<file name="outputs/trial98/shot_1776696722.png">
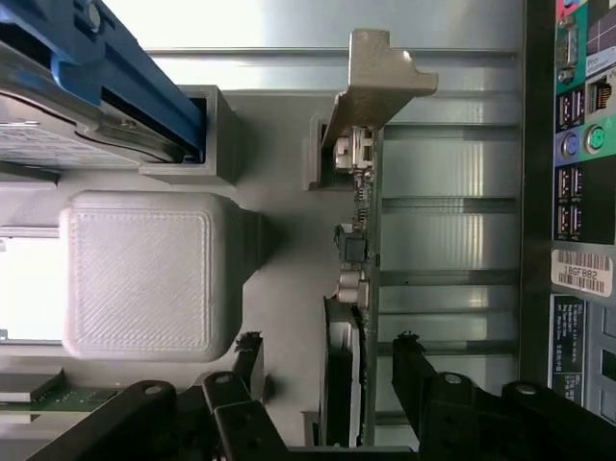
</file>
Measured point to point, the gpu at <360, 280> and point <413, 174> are 9.9 centimetres apart.
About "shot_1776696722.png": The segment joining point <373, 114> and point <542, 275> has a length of 14.5 centimetres.
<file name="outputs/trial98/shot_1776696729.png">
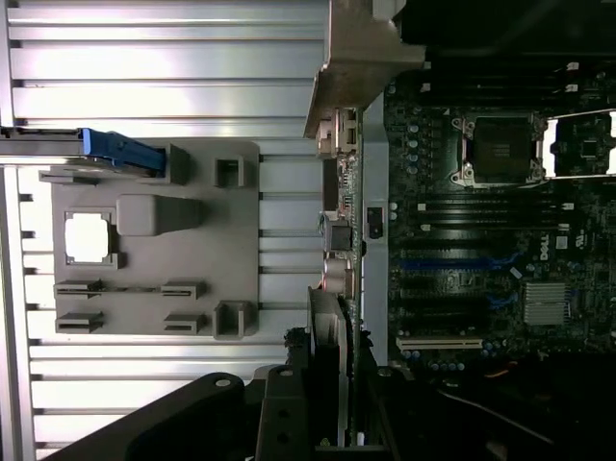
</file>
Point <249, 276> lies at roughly 40.7 centimetres from the camera.
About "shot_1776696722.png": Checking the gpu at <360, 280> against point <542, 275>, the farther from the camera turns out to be point <542, 275>.
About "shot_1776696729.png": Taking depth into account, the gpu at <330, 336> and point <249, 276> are 28.7 centimetres apart.
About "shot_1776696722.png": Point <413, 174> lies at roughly 20.4 centimetres from the camera.
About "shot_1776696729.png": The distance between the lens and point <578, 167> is 38.6 centimetres.
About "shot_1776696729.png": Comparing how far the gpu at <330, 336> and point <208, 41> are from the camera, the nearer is the gpu at <330, 336>.
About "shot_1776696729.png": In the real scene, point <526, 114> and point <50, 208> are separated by 50.9 centimetres, point to point.
